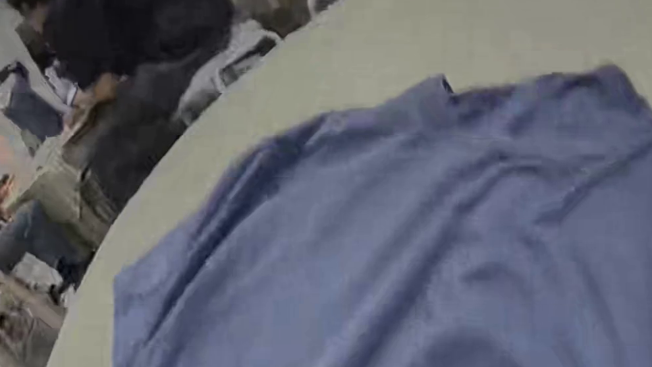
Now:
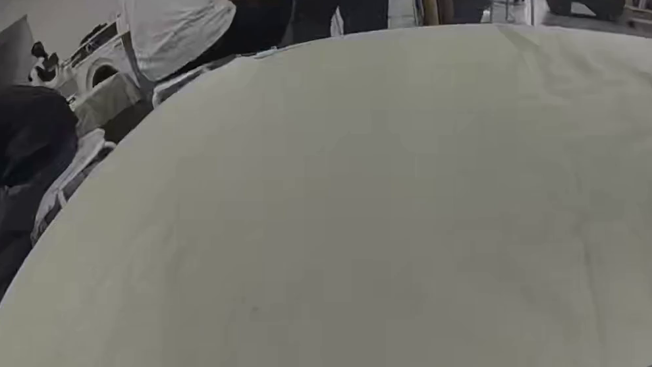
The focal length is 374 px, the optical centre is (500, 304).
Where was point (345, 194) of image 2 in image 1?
out of view
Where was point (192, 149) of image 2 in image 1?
[474, 16]
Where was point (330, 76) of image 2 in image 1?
out of view
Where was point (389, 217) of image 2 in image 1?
out of view
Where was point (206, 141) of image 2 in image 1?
[490, 12]
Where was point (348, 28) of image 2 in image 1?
out of view
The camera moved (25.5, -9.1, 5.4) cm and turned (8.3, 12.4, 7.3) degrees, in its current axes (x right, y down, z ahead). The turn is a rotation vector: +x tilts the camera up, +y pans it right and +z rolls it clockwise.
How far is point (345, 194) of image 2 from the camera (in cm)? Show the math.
In image 1: out of view, so can't triangulate
Depth ~ 28.0 cm
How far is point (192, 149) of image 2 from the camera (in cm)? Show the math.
In image 1: (474, 16)
Lens distortion: too large to triangulate
Depth ~ 37.1 cm
